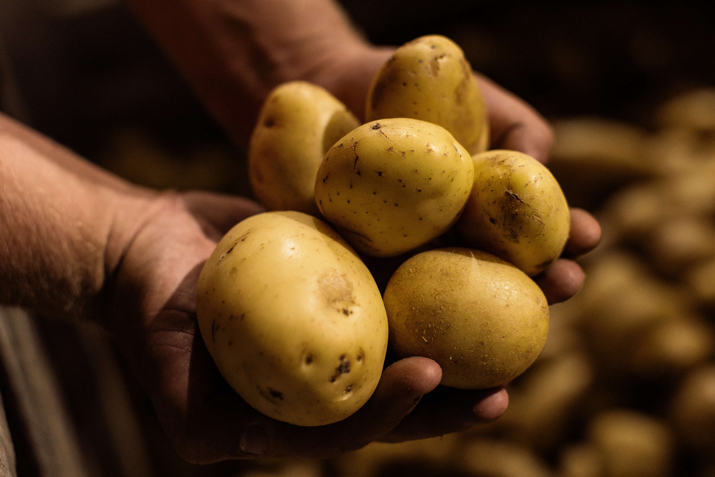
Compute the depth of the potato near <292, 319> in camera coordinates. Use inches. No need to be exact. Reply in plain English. It's roughly 12 in from the lens.
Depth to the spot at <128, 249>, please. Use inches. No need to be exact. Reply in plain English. Maybe 16 in.
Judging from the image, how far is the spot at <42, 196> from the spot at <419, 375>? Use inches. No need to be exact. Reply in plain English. ~10 in
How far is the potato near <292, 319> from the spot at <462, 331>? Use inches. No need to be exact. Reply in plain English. I'd say 3 in.
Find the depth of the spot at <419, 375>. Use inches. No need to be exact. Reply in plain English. 12 in or so.
